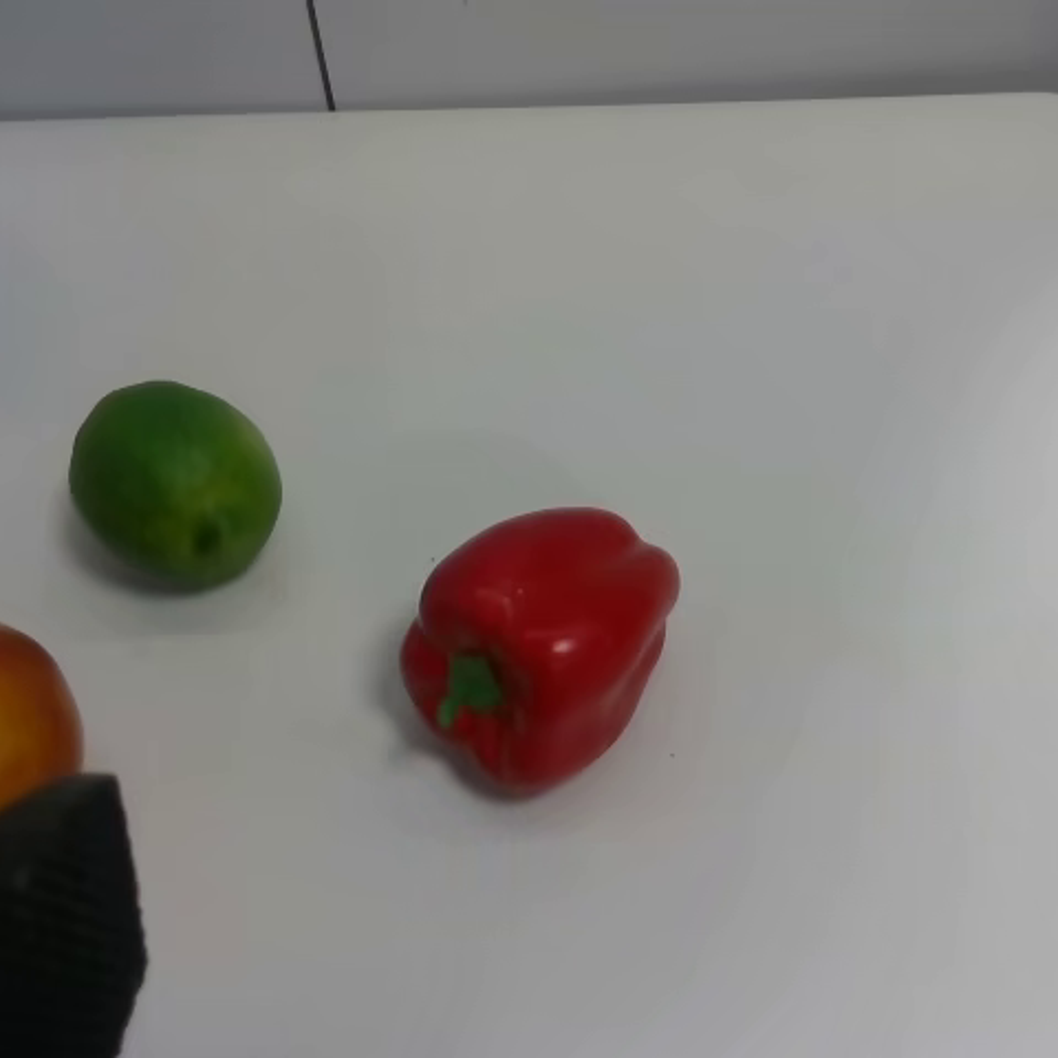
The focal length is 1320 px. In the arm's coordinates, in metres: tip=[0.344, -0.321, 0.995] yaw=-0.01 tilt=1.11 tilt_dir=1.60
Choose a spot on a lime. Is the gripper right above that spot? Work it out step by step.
Lime: at (173, 474)
Going straight down, the gripper lands: below the image
Offset right in the image ~ -0.174 m
Offset up in the image ~ 0.237 m
Image right, in the arm's axes = (cos(yaw), sin(yaw)) = (cos(-0.01), sin(-0.01)) = (1.000, -0.010)
Image up, in the arm's axes = (-sin(yaw), cos(yaw)) = (0.010, 1.000)
Move = offset right * image right + offset up * image up = -0.174 * (1.000, -0.010) + 0.237 * (0.010, 1.000) = (-0.172, 0.239) m
Target = tip + move = (0.344, -0.321) + (-0.172, 0.239) = (0.172, -0.082) m
Distance to move = sqrt((-0.172)**2 + 0.239**2) = 0.294 m
Lined up (within 0.02 m)? 0.294 >= 0.02, so no
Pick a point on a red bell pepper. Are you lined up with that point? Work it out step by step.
Red bell pepper: at (530, 651)
Going straight down, the gripper lands: below the image
Offset right in the image ~ -0.058 m
Offset up in the image ~ 0.164 m
Image right, in the arm's axes = (cos(yaw), sin(yaw)) = (cos(-0.01), sin(-0.01)) = (1.000, -0.010)
Image up, in the arm's axes = (-sin(yaw), cos(yaw)) = (0.010, 1.000)
Move = offset right * image right + offset up * image up = -0.058 * (1.000, -0.010) + 0.164 * (0.010, 1.000) = (-0.056, 0.165) m
Target = tip + move = (0.344, -0.321) + (-0.056, 0.165) = (0.288, -0.156) m
Distance to move = sqrt((-0.056)**2 + 0.165**2) = 0.174 m
Lined up (within 0.02 m)? 0.174 >= 0.02, so no
